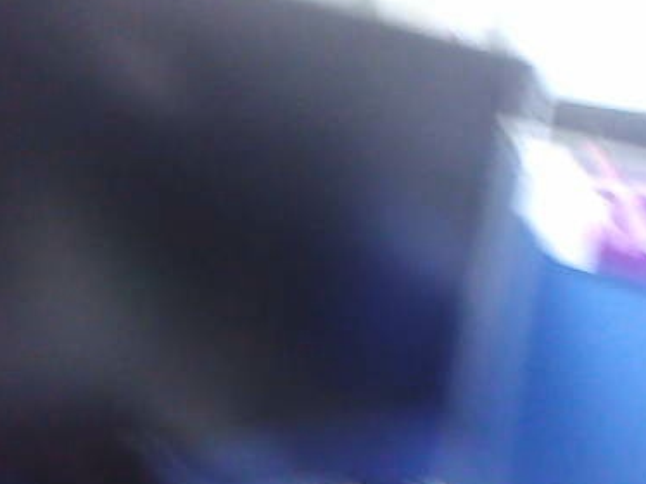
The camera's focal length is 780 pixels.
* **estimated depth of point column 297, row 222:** 22.9 inches
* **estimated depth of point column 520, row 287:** 34.8 inches
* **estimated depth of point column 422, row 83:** 24.2 inches
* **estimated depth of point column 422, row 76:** 24.1 inches
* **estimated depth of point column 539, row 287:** 34.0 inches
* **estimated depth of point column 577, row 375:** 32.5 inches
